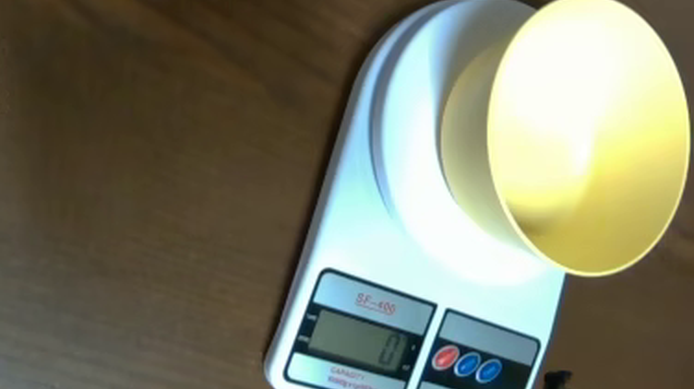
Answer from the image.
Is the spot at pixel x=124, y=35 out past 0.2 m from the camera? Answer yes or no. Yes
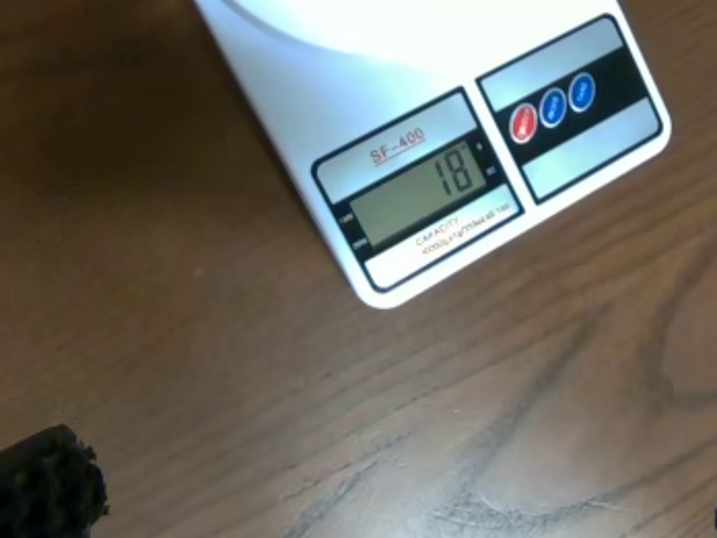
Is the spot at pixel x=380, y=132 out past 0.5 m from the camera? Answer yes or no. No
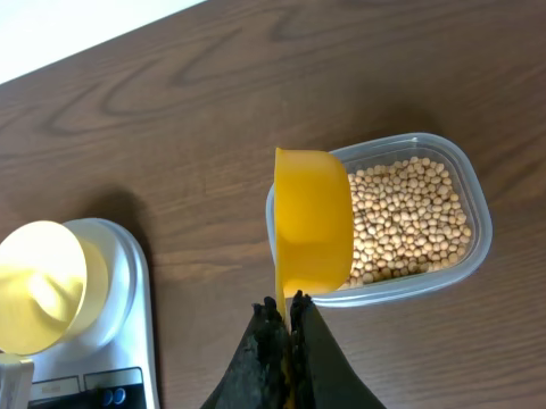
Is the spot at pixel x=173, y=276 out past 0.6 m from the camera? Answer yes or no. No
